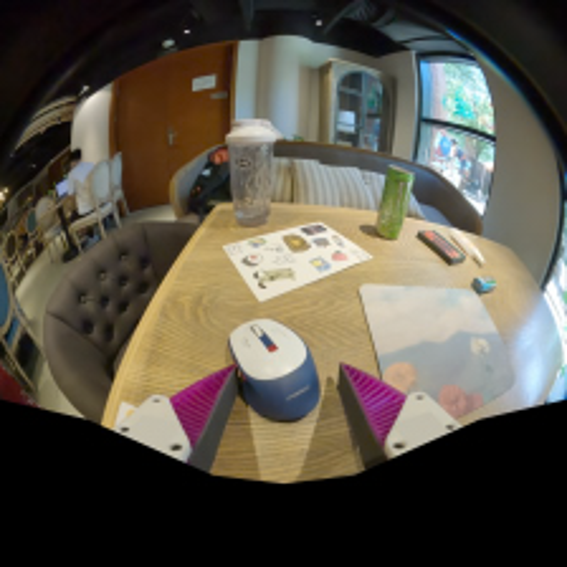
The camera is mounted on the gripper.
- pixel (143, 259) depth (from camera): 59.1 centimetres.
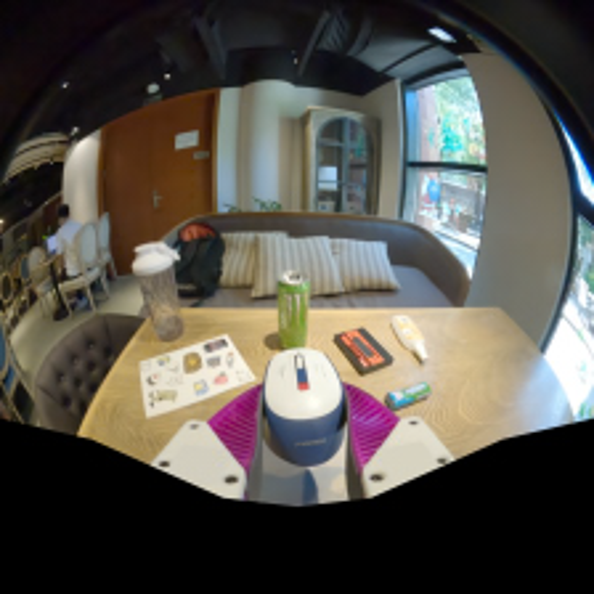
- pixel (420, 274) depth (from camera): 130.4 centimetres.
